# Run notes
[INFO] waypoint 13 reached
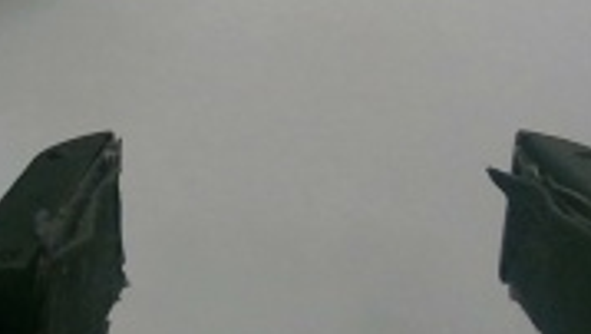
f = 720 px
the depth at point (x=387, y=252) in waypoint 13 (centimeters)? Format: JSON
{"result_cm": 19.4}
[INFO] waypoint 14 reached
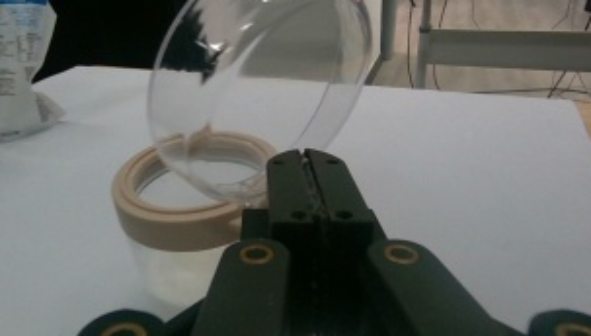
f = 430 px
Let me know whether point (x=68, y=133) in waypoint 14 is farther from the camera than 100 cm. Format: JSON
{"result": false}
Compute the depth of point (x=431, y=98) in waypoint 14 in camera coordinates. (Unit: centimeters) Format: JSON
{"result_cm": 48.3}
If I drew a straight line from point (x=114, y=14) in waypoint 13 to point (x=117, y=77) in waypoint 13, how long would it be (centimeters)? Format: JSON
{"result_cm": 5.0}
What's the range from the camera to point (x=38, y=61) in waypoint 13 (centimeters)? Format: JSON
{"result_cm": 27.9}
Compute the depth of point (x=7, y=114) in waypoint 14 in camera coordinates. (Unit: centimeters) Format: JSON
{"result_cm": 43.4}
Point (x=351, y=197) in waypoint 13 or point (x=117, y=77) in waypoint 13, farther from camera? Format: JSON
{"result": "point (x=117, y=77) in waypoint 13"}
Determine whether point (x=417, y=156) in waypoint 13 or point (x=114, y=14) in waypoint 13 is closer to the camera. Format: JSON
{"result": "point (x=417, y=156) in waypoint 13"}
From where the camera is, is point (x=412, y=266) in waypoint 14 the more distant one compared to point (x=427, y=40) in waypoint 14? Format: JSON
{"result": false}
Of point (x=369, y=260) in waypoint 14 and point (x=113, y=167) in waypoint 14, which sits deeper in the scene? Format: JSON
{"result": "point (x=113, y=167) in waypoint 14"}
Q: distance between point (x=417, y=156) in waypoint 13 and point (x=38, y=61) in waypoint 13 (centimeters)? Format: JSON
{"result_cm": 15.6}
